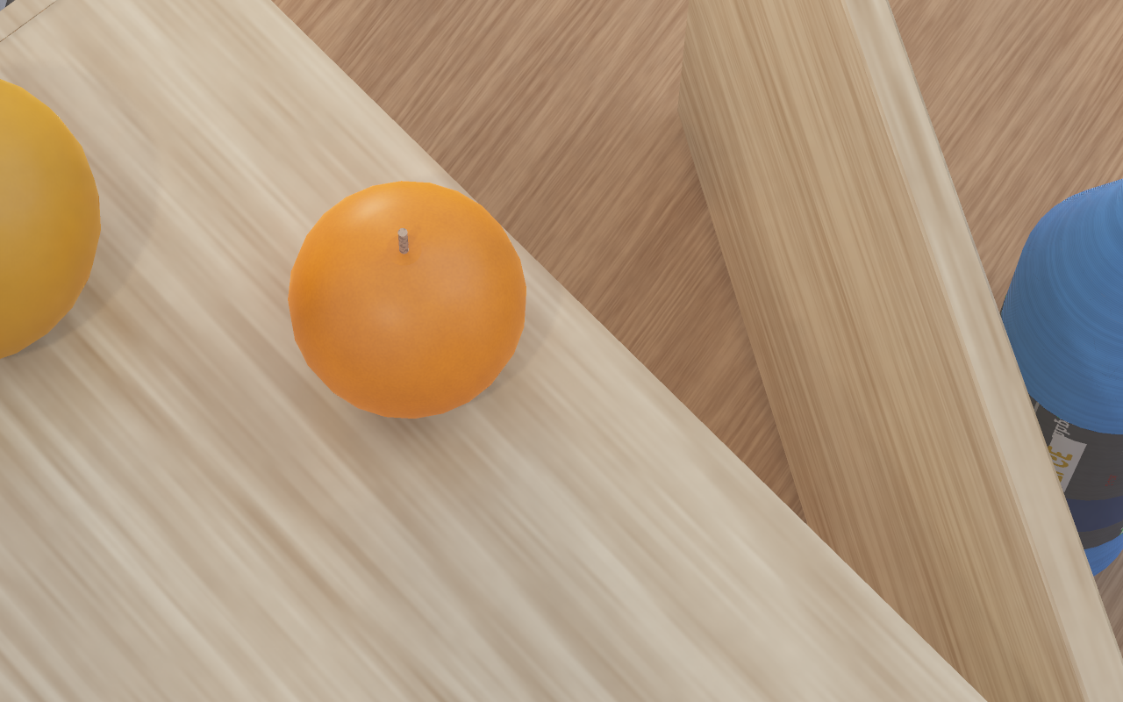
Q1. Okay, pixel 27,469 versus pixel 726,61: which one's closer to the camera? Format: JSON
A1. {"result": "pixel 27,469"}

Q2. Okay, pixel 1019,131 versus pixel 163,118: which one's closer to the camera? Format: JSON
A2. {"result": "pixel 163,118"}

Q3. Okay, pixel 217,447 versus pixel 1096,498: which one's closer to the camera? Format: JSON
A3. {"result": "pixel 217,447"}

